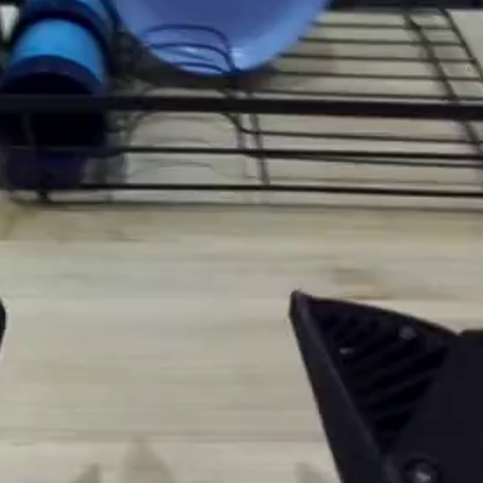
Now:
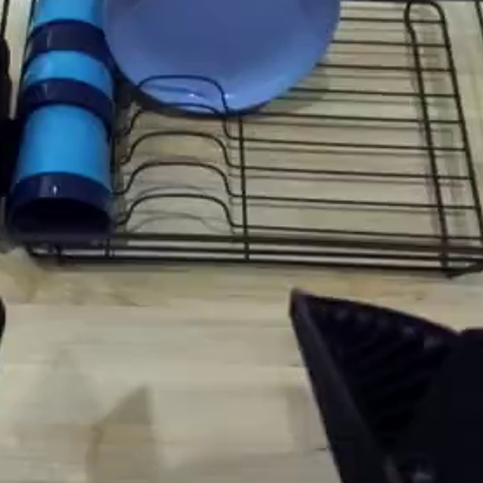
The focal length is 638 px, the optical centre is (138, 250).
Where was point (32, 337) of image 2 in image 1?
[7, 273]
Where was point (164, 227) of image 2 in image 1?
[166, 175]
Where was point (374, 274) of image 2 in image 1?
[414, 212]
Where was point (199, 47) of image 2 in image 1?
out of view
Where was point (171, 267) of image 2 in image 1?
[175, 206]
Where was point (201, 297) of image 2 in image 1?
[211, 232]
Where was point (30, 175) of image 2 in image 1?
[12, 63]
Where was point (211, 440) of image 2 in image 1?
[234, 378]
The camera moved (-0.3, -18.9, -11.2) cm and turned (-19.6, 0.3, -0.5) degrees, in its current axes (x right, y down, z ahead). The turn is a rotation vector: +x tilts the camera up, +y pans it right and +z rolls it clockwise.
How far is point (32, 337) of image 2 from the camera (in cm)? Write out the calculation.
Same point in image 1: (7, 273)
Lens distortion: small
Without the rotation = (7, 273) rotated by (19.6, -0.3, 0.5) degrees = (-2, 47)
Disparity in y = 47 - 337 = -290 px
Pixels from centre = 47 - 250 = -203 px
Depth = (focal length * move down - pixels from centre * move ahead) / disparity = (638 * (-18.9) - (-203) * (-11.2)) / (-290) = (-12058.2 - 2273.6) / (-290) = -14331.8 / (-290) = 49.4 cm
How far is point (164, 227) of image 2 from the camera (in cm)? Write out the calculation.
Same point in image 1: (166, 175)
Lens distortion: small
Without the rotation = (166, 175) rotated by (19.6, -0.3, 0.5) degrees = (167, -65)
Disparity in y = -65 - 227 = -292 px
Pixels from centre = -65 - 250 = -315 px
Depth = (focal length * move down - pixels from centre * move ahead) / disparity = (638 * (-18.9) - (-315) * (-11.2)) / (-292) = (-12058.2 - 3528) / (-292) = -15586.2 / (-292) = 53.4 cm
